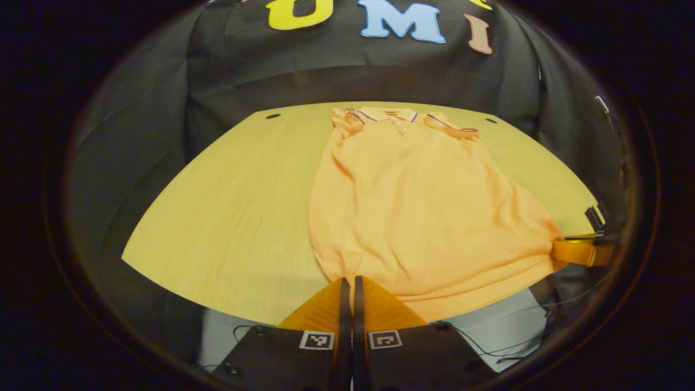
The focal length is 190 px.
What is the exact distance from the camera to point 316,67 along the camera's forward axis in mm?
629

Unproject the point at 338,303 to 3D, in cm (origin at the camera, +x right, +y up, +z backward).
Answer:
(-0.6, -7.7, -10.1)

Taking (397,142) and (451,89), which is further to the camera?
(451,89)

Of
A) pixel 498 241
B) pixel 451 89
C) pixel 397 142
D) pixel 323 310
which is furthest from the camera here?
pixel 451 89

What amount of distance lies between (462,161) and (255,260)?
367 mm

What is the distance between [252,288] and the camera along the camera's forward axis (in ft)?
0.48

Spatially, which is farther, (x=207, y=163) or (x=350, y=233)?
(x=207, y=163)

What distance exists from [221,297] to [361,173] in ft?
0.84

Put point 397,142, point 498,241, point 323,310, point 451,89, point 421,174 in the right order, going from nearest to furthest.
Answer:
point 323,310
point 498,241
point 421,174
point 397,142
point 451,89

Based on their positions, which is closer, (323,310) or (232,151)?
(323,310)

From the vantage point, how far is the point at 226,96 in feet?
2.21

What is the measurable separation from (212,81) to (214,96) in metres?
0.10

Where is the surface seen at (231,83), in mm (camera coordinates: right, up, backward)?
(-565, 612, -633)

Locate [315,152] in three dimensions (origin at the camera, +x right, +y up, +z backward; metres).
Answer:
(-0.062, 0.095, -0.355)

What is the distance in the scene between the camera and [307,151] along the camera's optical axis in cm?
35.8

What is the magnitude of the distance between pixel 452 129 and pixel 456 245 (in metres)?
0.36

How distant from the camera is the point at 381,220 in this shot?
0.20 meters

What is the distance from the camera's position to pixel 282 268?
0.17 meters

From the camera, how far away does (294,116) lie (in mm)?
578

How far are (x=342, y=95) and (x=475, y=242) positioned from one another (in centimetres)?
80.0

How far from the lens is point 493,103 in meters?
0.63

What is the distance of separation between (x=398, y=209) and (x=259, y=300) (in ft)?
0.62

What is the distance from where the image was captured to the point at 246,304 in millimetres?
132
